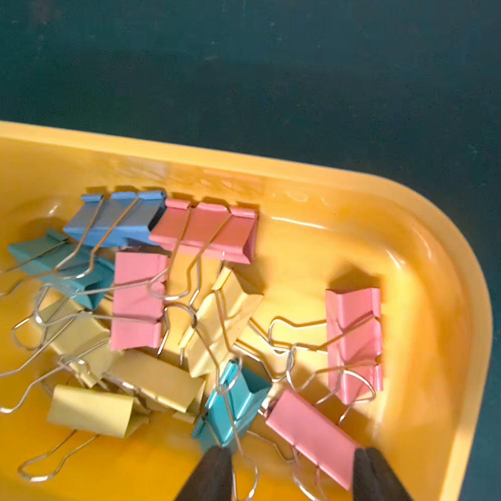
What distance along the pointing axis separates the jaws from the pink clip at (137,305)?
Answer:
0.097 m
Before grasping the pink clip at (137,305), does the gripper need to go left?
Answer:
yep
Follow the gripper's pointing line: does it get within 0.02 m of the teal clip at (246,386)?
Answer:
nope
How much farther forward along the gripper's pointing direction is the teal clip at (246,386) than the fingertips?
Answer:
0.072 m
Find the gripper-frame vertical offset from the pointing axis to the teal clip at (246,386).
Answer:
0.039 m down
